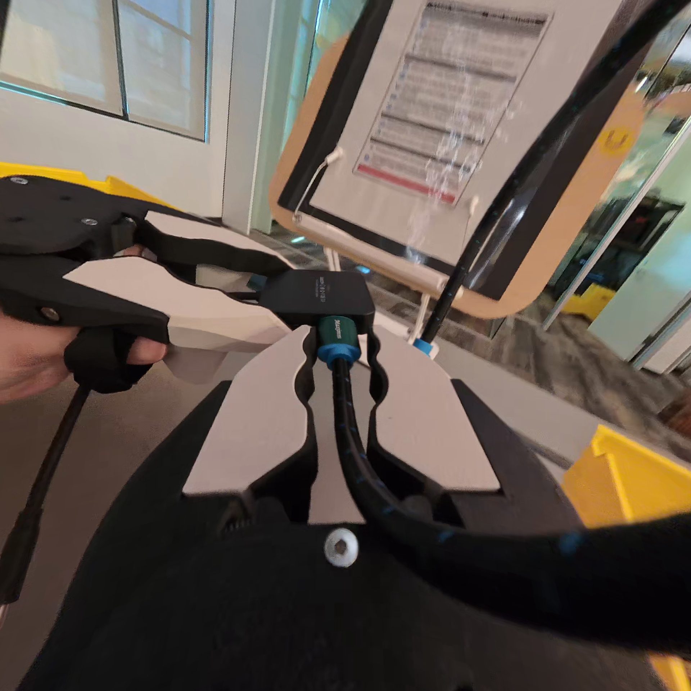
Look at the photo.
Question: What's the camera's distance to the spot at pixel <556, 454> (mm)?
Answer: Roughly 341 millimetres.

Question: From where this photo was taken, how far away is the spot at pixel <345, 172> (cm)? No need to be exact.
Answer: Roughly 34 centimetres.

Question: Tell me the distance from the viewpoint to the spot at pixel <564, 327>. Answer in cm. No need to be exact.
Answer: Roughly 378 centimetres.

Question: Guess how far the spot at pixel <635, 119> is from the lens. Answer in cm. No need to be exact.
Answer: Roughly 25 centimetres.

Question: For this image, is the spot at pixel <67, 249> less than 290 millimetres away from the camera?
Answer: Yes.

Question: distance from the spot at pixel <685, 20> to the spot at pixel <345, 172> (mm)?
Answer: Roughly 3426 millimetres.

